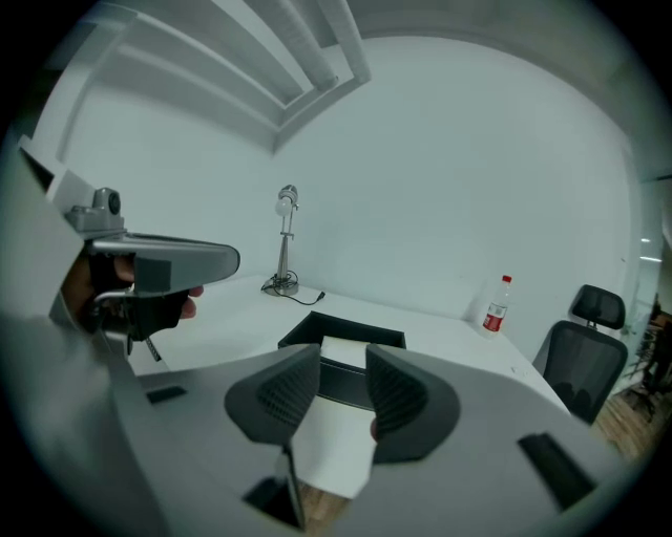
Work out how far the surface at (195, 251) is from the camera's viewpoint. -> ~8.3 centimetres
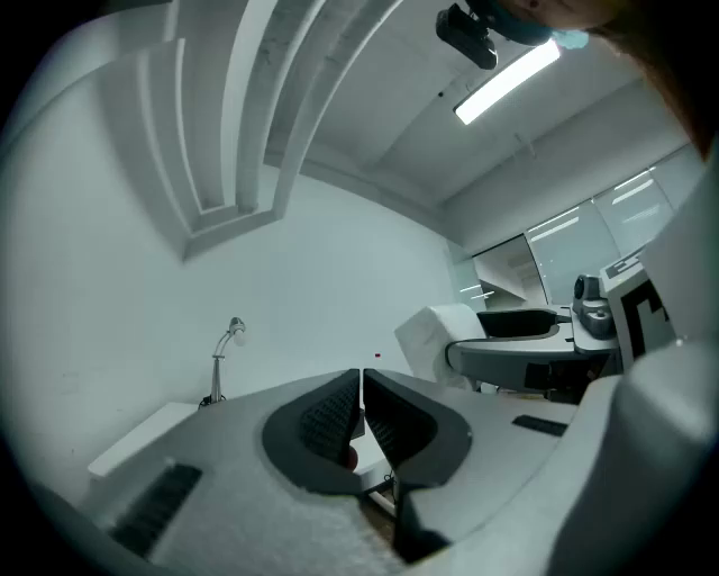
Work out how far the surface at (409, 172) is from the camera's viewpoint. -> ~236.9 centimetres
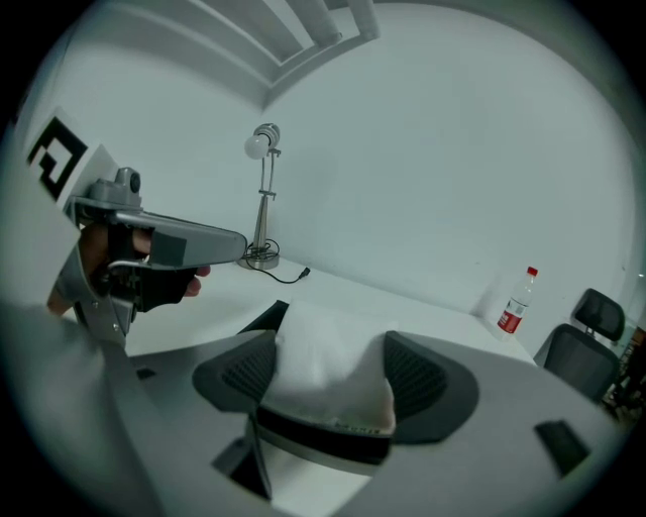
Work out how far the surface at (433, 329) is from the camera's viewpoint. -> ~31.5 centimetres
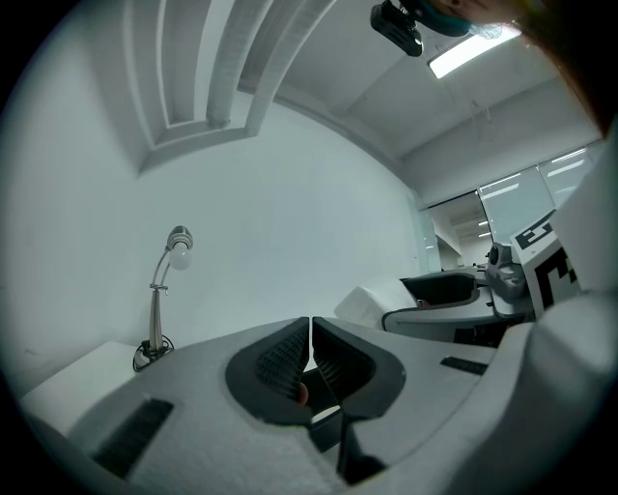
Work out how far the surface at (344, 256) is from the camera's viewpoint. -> ~87.5 centimetres
